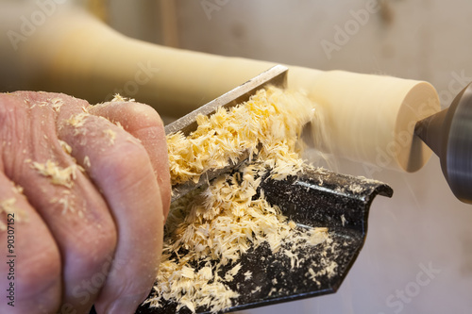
- the wood shaving at (x=57, y=173) physical width: 0.7 cm
- the wood shaving at (x=57, y=173) distance from lens: 24.0 cm
